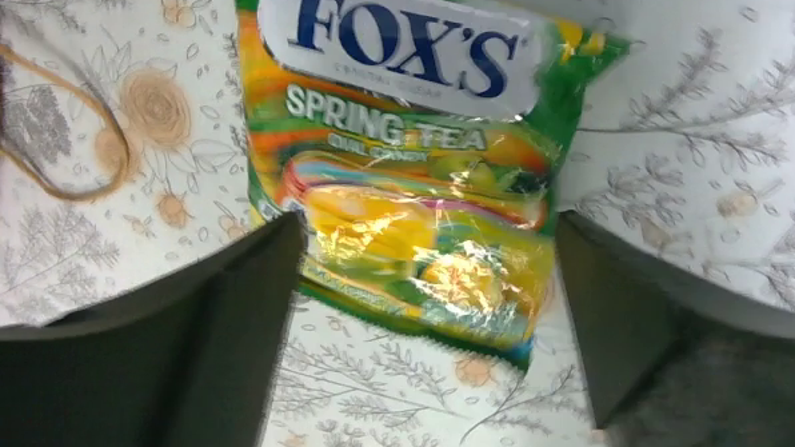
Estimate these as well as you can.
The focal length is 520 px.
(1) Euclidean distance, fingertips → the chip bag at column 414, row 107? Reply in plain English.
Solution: The Euclidean distance from the gripper fingertips to the chip bag at column 414, row 107 is 3.9 cm.
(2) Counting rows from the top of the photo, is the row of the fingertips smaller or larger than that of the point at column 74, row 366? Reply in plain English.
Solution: The row number is smaller for the fingertips.
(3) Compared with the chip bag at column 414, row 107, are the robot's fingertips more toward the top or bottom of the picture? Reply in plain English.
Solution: The robot's fingertips are nearer the bottom of the picture than the chip bag at column 414, row 107.
